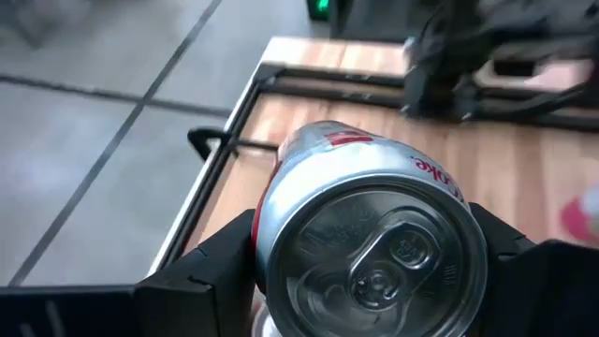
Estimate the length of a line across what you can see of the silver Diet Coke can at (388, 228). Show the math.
Actual size ≈ 5.9 cm
Opposite edges: (253, 228), (480, 228)
Size in pixels = 480 − 253 = 227 px
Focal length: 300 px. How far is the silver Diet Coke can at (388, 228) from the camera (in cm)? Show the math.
Distance = focal length × actual size / size in pixels = 300 × 5.9 / 227 = 7.8 cm
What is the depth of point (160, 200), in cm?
158.7
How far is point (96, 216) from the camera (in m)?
1.59
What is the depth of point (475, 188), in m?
0.49
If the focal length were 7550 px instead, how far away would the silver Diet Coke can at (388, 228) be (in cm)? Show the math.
Distance = focal length × actual size / size in pixels = 7550 × 5.9 / 227 = 196.2 cm
